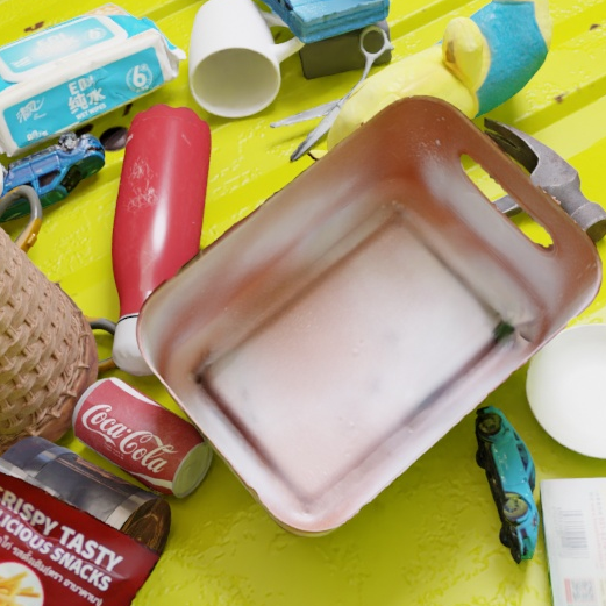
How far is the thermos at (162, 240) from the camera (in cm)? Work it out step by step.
Opposite edges: (172, 106), (139, 375)
True span parallel to the image plane ≈ 21.9 cm
Span in pixels = sqrt((172 - 139)^2 + (375 - 106)^2) = 271 px
Focal length ≈ 1070 px
Depth = focal length * true span / span in pixels = 1070 * 21.9 / 271 = 86.5 cm
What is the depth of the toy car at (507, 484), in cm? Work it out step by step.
Opposite edges: (484, 406), (530, 559)
True span parallel to the image plane ≈ 10.7 cm
Span in pixels = sqrt((530 - 484)^2 + (559 - 406)^2) = 160 px
Depth = focal length * true span / span in pixels = 1070 * 10.7 / 160 = 71.6 cm
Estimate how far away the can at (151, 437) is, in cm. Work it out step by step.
Opposite edges: (80, 396), (205, 477)
True span parallel to the image plane ≈ 10.7 cm
Span in pixels = sqrt((205 - 80)^2 + (477 - 396)^2) = 149 px
Depth = focal length * true span / span in pixels = 1070 * 10.7 / 149 = 76.8 cm
